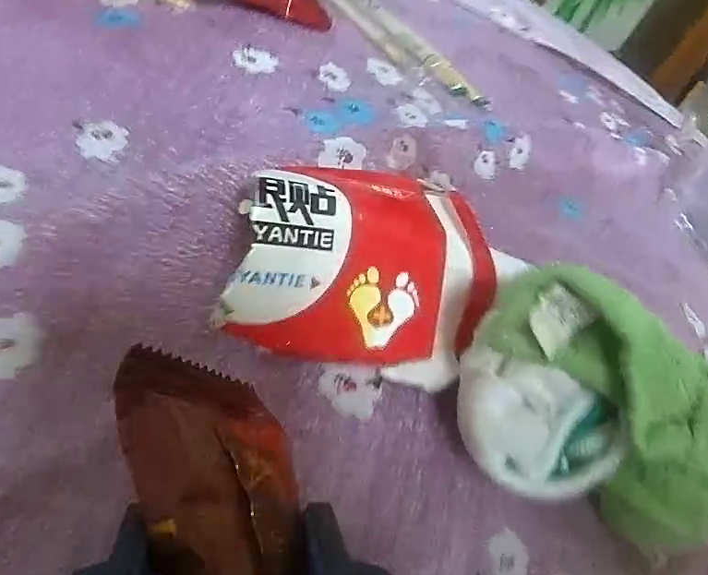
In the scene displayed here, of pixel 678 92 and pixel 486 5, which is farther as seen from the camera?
pixel 678 92

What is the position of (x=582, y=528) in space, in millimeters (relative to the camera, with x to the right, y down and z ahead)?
(90, 85, 188)

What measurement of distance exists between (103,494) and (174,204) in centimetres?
10.4

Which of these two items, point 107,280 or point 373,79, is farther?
point 373,79

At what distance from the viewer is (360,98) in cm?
28.3

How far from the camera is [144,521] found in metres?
0.09

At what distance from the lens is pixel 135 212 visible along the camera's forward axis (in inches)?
7.09

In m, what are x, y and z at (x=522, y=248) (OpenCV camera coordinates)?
(0.082, -0.020, 0.265)

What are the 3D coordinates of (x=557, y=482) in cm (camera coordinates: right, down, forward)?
(6.8, 5.9, 16.8)

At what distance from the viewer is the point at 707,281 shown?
371 mm

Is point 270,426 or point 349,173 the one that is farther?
point 349,173

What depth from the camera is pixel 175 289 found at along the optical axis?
0.17 metres

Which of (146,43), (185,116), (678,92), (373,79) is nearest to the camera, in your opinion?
(185,116)

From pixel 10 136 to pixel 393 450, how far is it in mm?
176

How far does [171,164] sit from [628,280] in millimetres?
251

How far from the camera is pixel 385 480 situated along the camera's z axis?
0.536 ft

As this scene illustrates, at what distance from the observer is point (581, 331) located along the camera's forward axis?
0.512 feet

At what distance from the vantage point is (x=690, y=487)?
16.6cm

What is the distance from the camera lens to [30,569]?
106 millimetres

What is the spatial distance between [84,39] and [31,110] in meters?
0.06

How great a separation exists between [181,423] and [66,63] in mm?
194

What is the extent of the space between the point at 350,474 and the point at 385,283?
5.7 cm

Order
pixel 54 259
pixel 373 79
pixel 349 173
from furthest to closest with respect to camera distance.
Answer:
pixel 373 79 → pixel 349 173 → pixel 54 259
